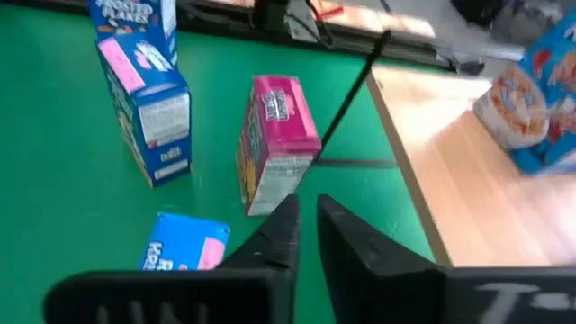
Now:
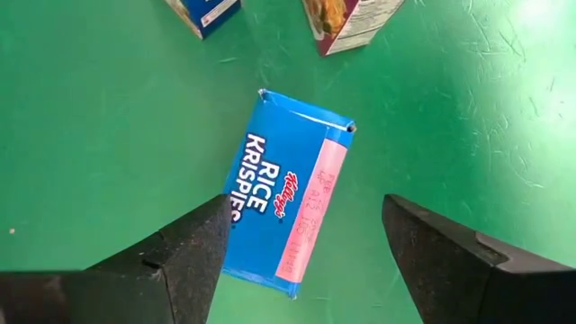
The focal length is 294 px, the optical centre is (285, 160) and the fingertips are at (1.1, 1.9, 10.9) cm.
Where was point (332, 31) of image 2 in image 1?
[250, 196]
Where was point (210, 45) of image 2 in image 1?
[158, 193]
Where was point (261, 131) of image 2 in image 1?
[159, 239]
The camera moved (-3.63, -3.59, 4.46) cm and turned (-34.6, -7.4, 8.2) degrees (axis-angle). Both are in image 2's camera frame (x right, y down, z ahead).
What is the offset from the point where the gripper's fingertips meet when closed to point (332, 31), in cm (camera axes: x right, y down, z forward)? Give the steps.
Match in image 1: (250, 196)
Lens distortion: small
With the camera's turn undone = (250, 196) rotated by (34.6, 7.4, -8.2) degrees = (279, 10)
Parallax in x = 279 - 332 = -53 px
Pixels from centre = 279 - 285 = -6 px
Depth = (focal length * move right - pixels from centre * move ahead) / parallax = (294 * (-3.63) - (-6) * 4.46) / (-53) = (-1067.22 - (-26.76)) / (-53) = -1040.46 / (-53) = 19.6 cm
Right of the camera = (x - centre x) * depth / focal length = (332 - 285) * 19.6 / 294 = 3.1 cm
Down from the camera = (y - centre y) * depth / focal length = (31 - 160) * 19.6 / 294 = -8.6 cm
Offset = (right, down, depth) - fingertips = (3.1, -8.6, 19.6) - (1.1, 1.9, 10.9) = (2.0, -10.5, 8.7) cm
Would closing now pinch that exact spot? no
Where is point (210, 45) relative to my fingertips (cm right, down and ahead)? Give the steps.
Match in image 1: (158, 193)
Lens distortion: small
With the camera's turn undone = (158, 193) rotated by (34.6, 7.4, -8.2) degrees = (184, 23)
Parallax in x = 184 - 210 = -26 px
Pixels from centre = 184 - 285 = -101 px
Depth = (focal length * move right - pixels from centre * move ahead) / parallax = (294 * (-3.63) - (-101) * 4.46) / (-26) = (-1067.22 - (-450.46)) / (-26) = -616.76 / (-26) = 23.7 cm
Right of the camera = (x - centre x) * depth / focal length = (210 - 285) * 23.7 / 294 = -6.0 cm
Down from the camera = (y - centre y) * depth / focal length = (45 - 160) * 23.7 / 294 = -9.3 cm
Offset = (right, down, depth) - fingertips = (-6.0, -9.3, 23.7) - (1.1, 1.9, 10.9) = (-7.1, -11.2, 12.8) cm
Would closing now pinch that exact spot? no
